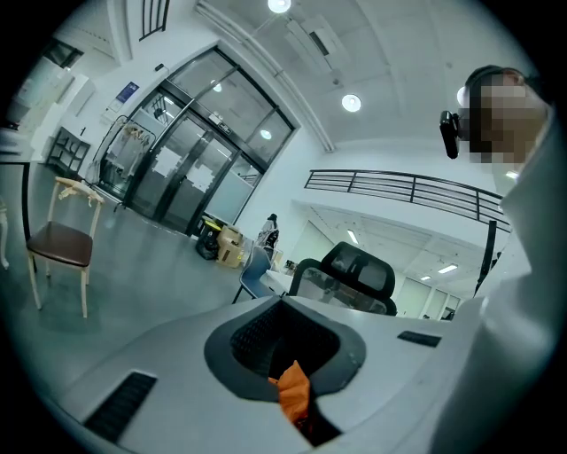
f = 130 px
### Can you estimate how far point (x=351, y=265) is from point (x=219, y=188)? Give it in m. Roughly is fine.
around 3.1m

### Work out how far point (x=351, y=265) is from the camera's viewpoint. Give it in m. Roughly is fine.
around 0.5m

### Judging by depth only, is point (x=166, y=241) nearer to the viewer than point (x=375, y=185)? Write 1 for yes and 0 for no.
1

### What's the straight distance from point (x=248, y=239) over to point (x=337, y=274)? Give it in m. Roughly is fine.
around 2.7m

### distance camera point (x=337, y=274)
Give it in m. Roughly is fine.
around 0.6m

### How much distance separates the camera from point (x=308, y=121)? Give it in m. Roughly is fine.
around 3.4m

### depth of point (x=219, y=188)
Give it in m. Roughly is fine.
around 2.9m

